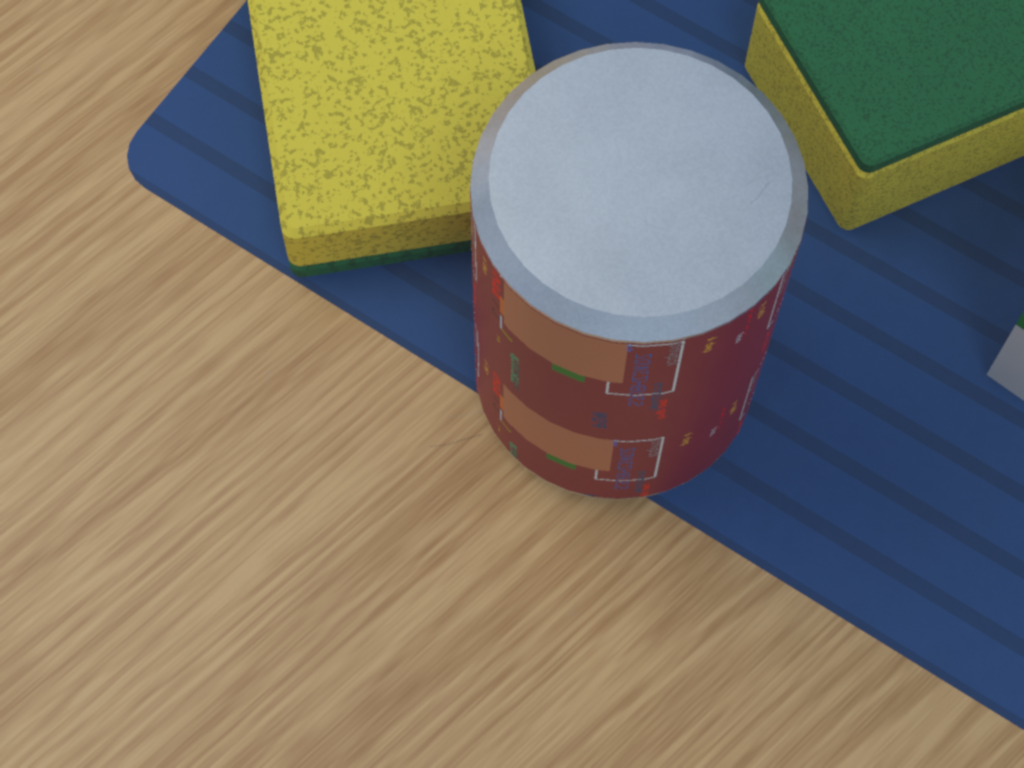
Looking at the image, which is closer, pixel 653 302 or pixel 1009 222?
pixel 653 302

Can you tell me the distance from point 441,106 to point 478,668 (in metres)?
0.150

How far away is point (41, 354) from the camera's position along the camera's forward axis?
537mm

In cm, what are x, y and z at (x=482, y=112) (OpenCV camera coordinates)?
(-0.8, -7.3, 53.6)

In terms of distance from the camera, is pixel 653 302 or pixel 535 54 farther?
pixel 535 54

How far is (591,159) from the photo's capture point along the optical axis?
1.429 ft

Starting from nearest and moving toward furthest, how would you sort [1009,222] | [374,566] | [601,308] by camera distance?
[601,308]
[374,566]
[1009,222]

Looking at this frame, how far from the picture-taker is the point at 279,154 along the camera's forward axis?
1.740 ft

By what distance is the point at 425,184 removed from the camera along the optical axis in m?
0.527

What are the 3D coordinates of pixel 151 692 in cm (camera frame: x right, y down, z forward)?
(-9.1, 7.8, 50.2)

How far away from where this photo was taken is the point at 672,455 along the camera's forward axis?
0.493 metres

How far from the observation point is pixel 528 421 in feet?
1.604

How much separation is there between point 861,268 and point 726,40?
80 mm

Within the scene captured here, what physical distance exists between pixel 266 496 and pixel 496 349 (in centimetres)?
8.8

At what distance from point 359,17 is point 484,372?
0.114 metres

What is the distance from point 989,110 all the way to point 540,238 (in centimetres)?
15.6

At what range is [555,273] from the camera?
0.425 meters

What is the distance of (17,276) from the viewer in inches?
21.48

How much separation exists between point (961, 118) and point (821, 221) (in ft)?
0.169

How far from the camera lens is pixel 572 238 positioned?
428mm

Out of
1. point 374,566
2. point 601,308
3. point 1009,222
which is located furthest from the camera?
point 1009,222

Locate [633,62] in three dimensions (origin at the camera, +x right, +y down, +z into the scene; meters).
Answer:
(0.027, -0.072, 0.445)

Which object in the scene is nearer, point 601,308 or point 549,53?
point 601,308
